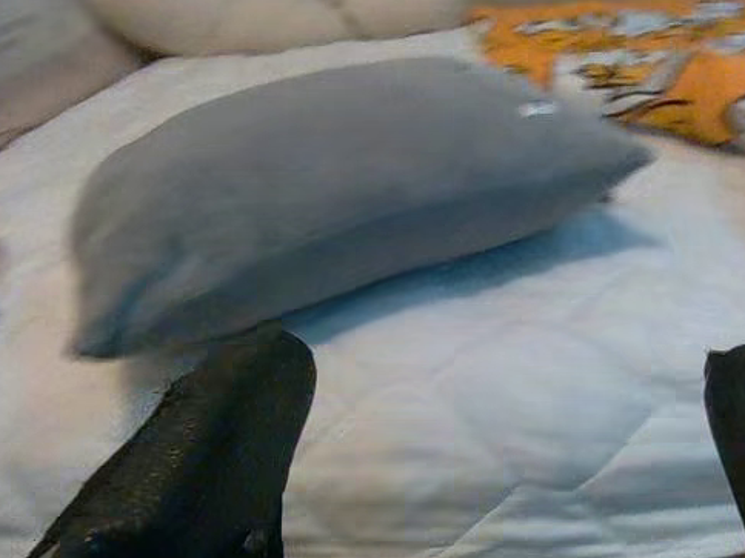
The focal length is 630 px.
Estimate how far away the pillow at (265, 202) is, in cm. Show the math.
True size ≈ 31.9 cm
Opposite edges: (79, 265), (558, 105)
Apparent size = √((558 − 79)² + (265 − 105)²) = 505 px
Distance from the camera = focal length × true size / apparent size = 630 × 31.9 / 505 = 39.8 cm
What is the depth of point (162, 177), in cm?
36.1
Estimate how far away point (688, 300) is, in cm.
43.1
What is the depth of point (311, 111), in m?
0.403
